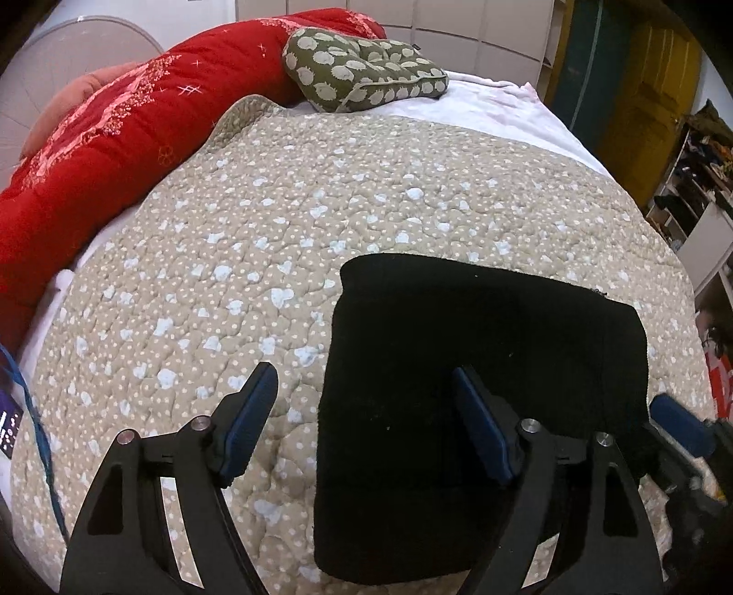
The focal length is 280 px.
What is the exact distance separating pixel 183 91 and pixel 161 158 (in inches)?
4.74

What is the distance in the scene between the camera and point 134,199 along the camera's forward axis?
26.1 centimetres

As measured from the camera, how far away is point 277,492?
115 mm

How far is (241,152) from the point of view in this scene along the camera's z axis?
0.33 meters

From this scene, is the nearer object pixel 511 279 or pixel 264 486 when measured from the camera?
pixel 264 486

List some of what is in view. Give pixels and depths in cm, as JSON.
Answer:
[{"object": "beige quilt", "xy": [274, 252], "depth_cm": 21.6}, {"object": "white sheet", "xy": [504, 109], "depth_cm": 55.9}]

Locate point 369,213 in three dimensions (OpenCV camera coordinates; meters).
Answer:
(0.005, -0.077, 0.243)

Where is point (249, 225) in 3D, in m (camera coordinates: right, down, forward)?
(-0.103, -0.067, 0.235)

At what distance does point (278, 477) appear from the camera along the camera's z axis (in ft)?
0.39

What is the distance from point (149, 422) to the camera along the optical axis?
12.7 cm

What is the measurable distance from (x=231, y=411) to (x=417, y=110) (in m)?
0.58

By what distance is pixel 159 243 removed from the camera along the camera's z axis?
0.723 feet

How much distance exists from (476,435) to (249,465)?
11.3 cm

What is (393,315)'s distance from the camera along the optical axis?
128 mm

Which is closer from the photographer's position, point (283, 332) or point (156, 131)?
point (283, 332)

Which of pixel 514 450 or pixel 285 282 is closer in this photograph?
pixel 514 450

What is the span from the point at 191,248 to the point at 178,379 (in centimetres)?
12.5

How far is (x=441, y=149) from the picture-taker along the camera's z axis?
1.081 feet
